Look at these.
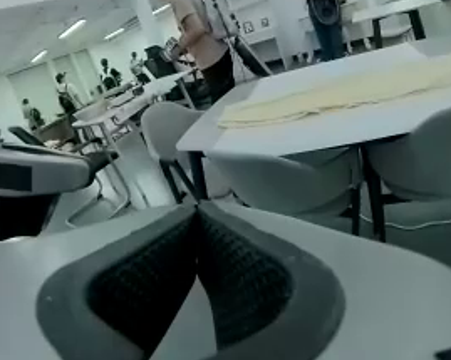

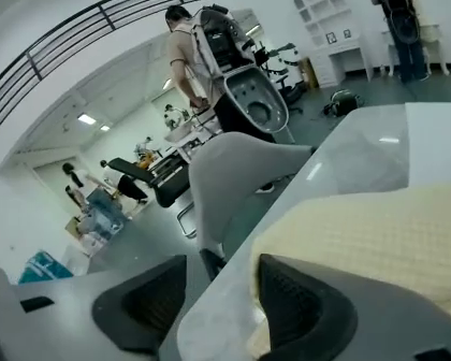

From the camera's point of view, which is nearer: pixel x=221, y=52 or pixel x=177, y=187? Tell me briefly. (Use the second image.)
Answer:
Pixel x=221, y=52 is closer.
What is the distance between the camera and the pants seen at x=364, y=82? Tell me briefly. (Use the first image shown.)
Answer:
It's about 2.5 feet away.
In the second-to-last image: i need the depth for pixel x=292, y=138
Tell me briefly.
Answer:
That's 2.2 feet.
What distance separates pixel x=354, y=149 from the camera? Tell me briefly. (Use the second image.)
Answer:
That's 0.9 feet.
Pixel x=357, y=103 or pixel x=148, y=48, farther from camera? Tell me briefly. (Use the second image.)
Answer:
Pixel x=148, y=48 is more distant.
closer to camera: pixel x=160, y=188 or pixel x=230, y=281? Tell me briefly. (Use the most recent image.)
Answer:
Pretty sure it's pixel x=230, y=281.
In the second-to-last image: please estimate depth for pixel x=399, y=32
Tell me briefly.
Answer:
6.3 feet from the camera.
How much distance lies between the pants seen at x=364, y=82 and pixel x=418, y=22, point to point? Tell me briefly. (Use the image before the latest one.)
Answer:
Estimated: 5.1 feet.
